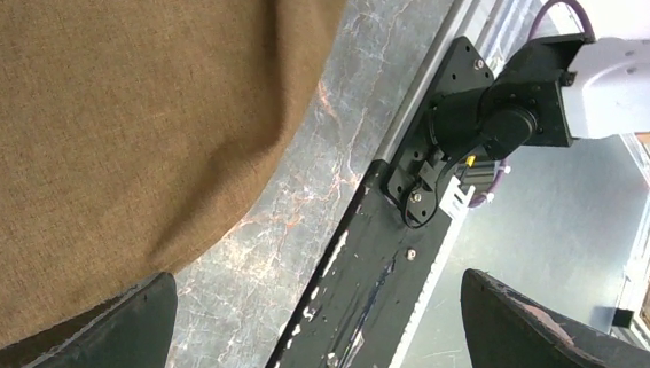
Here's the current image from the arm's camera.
Distance of the cloth located at [33, 112] relative to the surface at [111, 261]? (in cm) Digits only. 10.1
Depth to the cloth located at [33, 112], please. (in cm) Digits only. 29.4
What's the camera's distance to the surface at [148, 80]? (in cm) Digits only. 33.5
Could you estimate how far the surface at [77, 239] is from the camera? (in cm) Digits only. 30.4
For the surface at [172, 112] and the surface at [287, 253], whose distance to the camera is larger? surface at [287, 253]
what's the real distance the surface at [326, 206] to the surface at [172, 112]
(in cm) Digits only. 14.8
